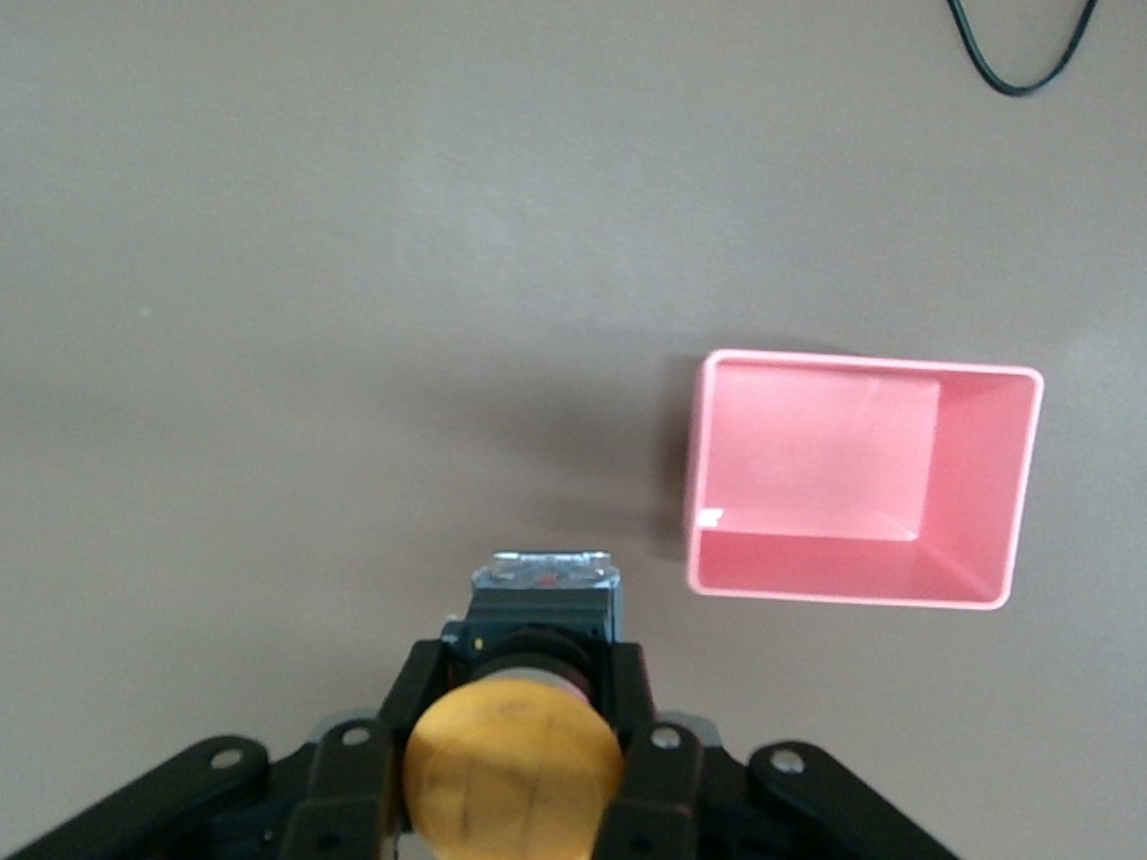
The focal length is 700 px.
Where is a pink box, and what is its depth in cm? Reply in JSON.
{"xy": [853, 479], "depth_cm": 37.1}
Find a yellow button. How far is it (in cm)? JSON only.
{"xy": [511, 762], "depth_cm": 11.5}
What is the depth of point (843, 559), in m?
0.35
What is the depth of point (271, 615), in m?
0.39
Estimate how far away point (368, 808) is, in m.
0.09
